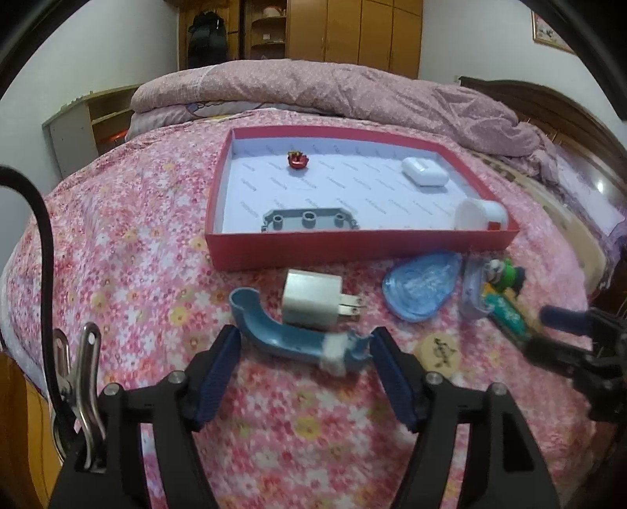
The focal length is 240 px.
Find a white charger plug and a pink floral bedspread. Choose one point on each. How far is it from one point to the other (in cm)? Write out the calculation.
White charger plug: pixel (314, 301), depth ≈ 11.6 cm
Pink floral bedspread: pixel (294, 435), depth ≈ 9.5 cm
Offset in the image plane ≈ 6.5 cm
Depth offset = 11.6 − 9.5 = 2.1 cm
Total distance = √(offset in the image plane² + depth offset²) = √(6.5² + 2.1²) = 6.8 cm
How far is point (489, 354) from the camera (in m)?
0.12
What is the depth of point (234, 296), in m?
0.12
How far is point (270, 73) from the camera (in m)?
0.57
